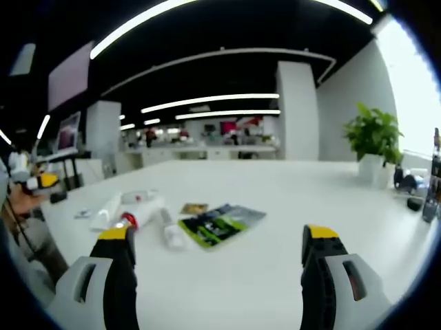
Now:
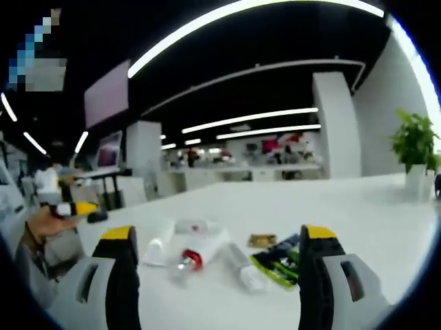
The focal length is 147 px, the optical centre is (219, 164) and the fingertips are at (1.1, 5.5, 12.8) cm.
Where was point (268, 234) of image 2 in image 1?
[201, 204]
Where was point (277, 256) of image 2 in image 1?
[202, 221]
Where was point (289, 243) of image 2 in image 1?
[218, 212]
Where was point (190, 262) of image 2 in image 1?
[126, 223]
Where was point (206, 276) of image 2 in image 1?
[139, 236]
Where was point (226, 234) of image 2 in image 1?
[160, 201]
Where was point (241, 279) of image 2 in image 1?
[164, 237]
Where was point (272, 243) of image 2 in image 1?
[202, 211]
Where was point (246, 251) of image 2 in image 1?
[176, 216]
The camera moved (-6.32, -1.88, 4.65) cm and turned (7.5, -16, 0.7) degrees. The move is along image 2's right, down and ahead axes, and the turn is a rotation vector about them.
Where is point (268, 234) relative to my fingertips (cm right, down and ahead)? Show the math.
In image 1: (201, 204)
Lens distortion: too large to triangulate
Depth ≈ 32.0 cm
Right of the camera ≈ 12.2 cm
Down from the camera ≈ 17.4 cm
From the fingertips = (right, down, depth) - fingertips = (12.2, 17.4, 32.0) - (1.1, 5.5, 12.8) = (11.1, 11.9, 19.2) cm
If I closed now, would that point be between the fingertips? no
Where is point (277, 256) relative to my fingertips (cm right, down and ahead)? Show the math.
In image 1: (202, 221)
Lens distortion: too large to triangulate
Depth ≈ 22.3 cm
Right of the camera ≈ 11.0 cm
Down from the camera ≈ 17.6 cm
From the fingertips = (right, down, depth) - fingertips = (11.0, 17.6, 22.3) - (1.1, 5.5, 12.8) = (9.9, 12.1, 9.5) cm
If I closed now, would that point be between the fingertips? no
